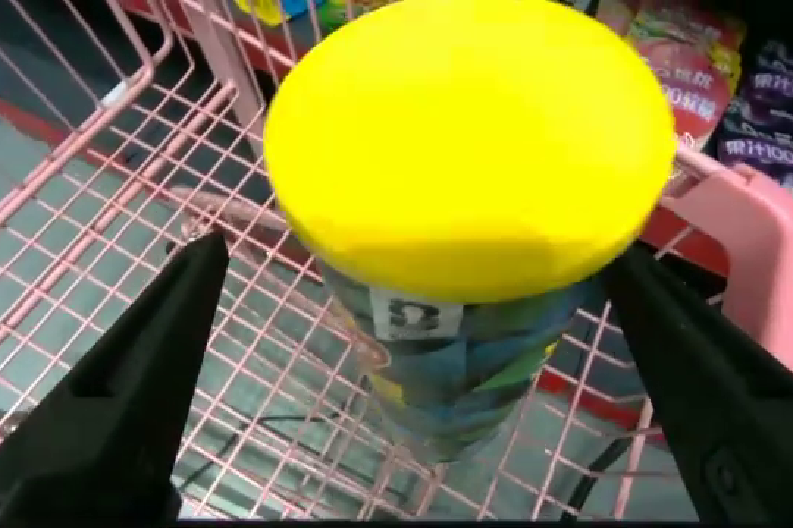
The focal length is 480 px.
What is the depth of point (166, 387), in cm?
9.1
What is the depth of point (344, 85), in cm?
8.4
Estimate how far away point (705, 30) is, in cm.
50.6
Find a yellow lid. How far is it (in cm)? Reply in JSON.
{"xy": [470, 134], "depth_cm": 7.6}
